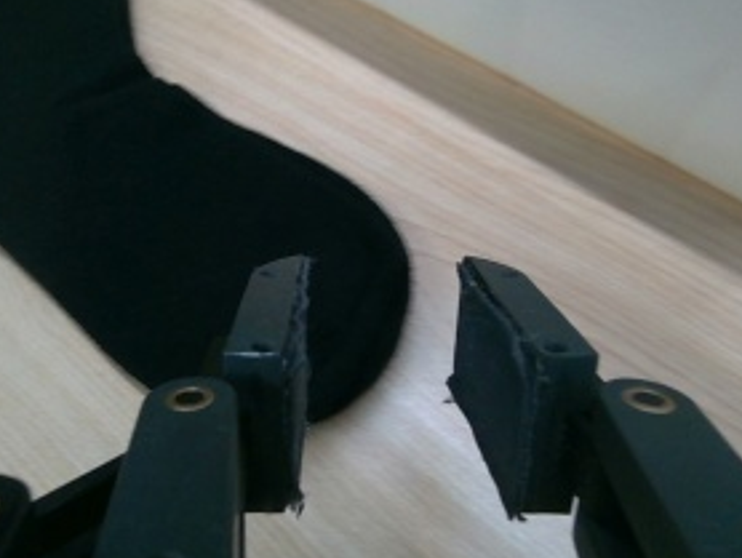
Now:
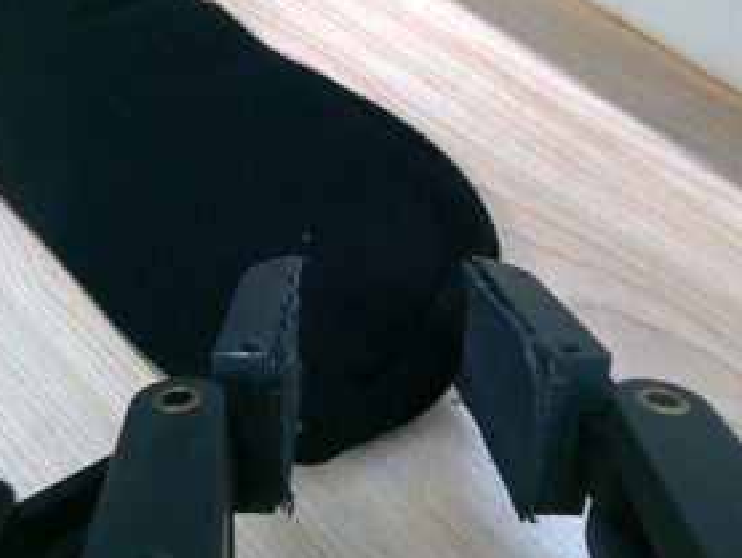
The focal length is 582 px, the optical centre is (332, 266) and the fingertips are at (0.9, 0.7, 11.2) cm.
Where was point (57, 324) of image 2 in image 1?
[53, 354]
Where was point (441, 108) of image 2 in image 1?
[369, 158]
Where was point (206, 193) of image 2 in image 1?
[176, 238]
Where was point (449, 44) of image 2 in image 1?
[375, 106]
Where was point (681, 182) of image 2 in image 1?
[567, 206]
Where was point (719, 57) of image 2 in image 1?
[588, 104]
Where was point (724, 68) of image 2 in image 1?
[597, 113]
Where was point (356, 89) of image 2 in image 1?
[297, 147]
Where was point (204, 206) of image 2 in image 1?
[174, 249]
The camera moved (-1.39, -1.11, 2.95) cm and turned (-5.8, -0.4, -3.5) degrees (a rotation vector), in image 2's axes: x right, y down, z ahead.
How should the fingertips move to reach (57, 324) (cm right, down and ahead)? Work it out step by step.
In image 1: (53, 354)
Lens distortion: small
With the camera's turn undone = (53, 354) rotated by (5.8, 0.4, 3.5) degrees = (57, 277)
Disparity in y = 277 − 324 = -47 px
Pixels from centre = 277 − 266 = 11 px
Depth = (focal length × move down − pixels from centre × move ahead) / disparity = (582 × (-1.11) − 11 × 2.95) / (-47) = (-646.02 − 32.45) / (-47) = -678.47 / (-47) = 14.4 cm
Right of the camera = (x − centre x) × depth / focal length = (57 − 332) × 14.4 / 582 = -6.8 cm
Down from the camera = (y − centre y) × depth / focal length = (324 − 266) × 14.4 / 582 = 1.4 cm
From the fingertips = (right, down, depth) − fingertips = (-6.8, 1.4, 14.4) − (0.9, 0.7, 11.2) = (-7.7, 0.7, 3.2) cm
Would closing now pinch that exact spot? no
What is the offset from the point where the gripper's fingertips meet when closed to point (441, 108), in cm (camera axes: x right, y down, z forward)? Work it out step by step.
In image 1: (369, 158)
Lens distortion: small
With the camera's turn undone = (369, 158) rotated by (5.8, 0.4, 3.5) degrees = (383, 98)
Disparity in x = 383 − 441 = -58 px
Pixels from centre = 383 − 332 = 51 px
Depth = (focal length × move right − pixels from centre × move ahead) / disparity = (582 × (-1.39) − 51 × 2.95) / (-58) = (-808.98 − 150.45) / (-58) = -959.43 / (-58) = 16.5 cm
Right of the camera = (x − centre x) × depth / focal length = (441 − 332) × 16.5 / 582 = 3.1 cm
Down from the camera = (y − centre y) × depth / focal length = (108 − 266) × 16.5 / 582 = -4.5 cm
From the fingertips = (right, down, depth) − fingertips = (3.1, -4.5, 16.5) − (0.9, 0.7, 11.2) = (2.2, -5.2, 5.3) cm
Would closing now pinch that exact spot? no
